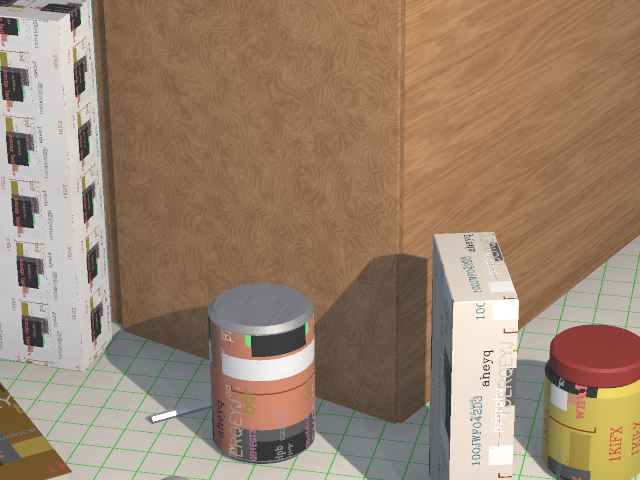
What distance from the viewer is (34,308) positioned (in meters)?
1.475

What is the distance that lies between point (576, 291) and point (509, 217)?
153 millimetres

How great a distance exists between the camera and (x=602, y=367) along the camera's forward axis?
129.3 centimetres

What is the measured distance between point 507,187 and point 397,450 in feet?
0.739

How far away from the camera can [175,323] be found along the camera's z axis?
1.508m

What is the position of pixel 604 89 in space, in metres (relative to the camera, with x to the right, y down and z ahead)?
(0.231, -0.122, 1.565)

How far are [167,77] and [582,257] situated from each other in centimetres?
40.5

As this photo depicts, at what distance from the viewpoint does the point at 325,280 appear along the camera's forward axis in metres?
1.400

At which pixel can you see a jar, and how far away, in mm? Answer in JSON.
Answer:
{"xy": [592, 404], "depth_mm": 1298}

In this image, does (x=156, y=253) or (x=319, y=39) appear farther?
(x=156, y=253)

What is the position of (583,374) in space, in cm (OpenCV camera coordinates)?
(17.7, 9.0, 129.5)

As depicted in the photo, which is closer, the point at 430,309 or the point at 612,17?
the point at 430,309

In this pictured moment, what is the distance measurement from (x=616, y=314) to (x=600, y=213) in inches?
3.89

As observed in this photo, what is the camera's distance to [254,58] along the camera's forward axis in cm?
136.3

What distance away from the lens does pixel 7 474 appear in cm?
129.2

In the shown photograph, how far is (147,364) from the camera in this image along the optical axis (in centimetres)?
149.6

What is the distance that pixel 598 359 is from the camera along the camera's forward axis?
130.3cm
